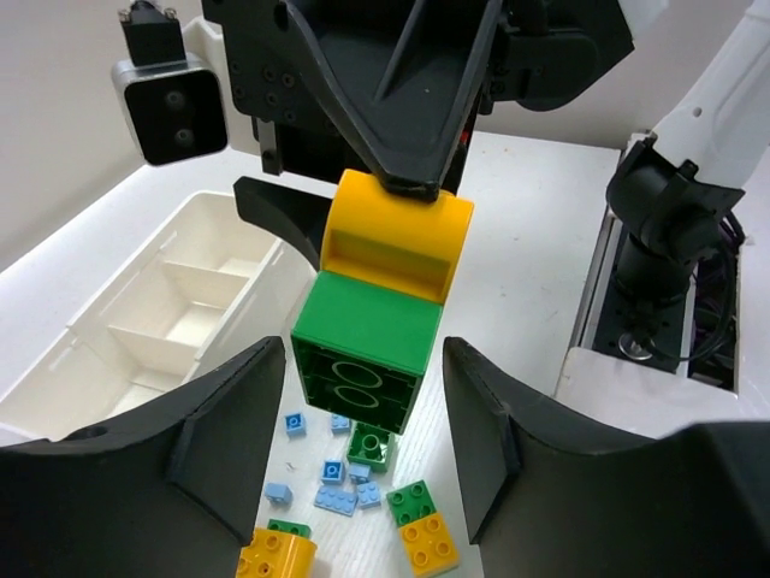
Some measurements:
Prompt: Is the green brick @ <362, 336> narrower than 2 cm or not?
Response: No

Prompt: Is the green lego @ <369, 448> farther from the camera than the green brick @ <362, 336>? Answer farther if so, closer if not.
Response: Farther

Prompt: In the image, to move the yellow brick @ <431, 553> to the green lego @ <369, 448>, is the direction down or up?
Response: Up

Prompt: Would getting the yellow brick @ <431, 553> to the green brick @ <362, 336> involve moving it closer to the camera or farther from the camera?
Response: Closer

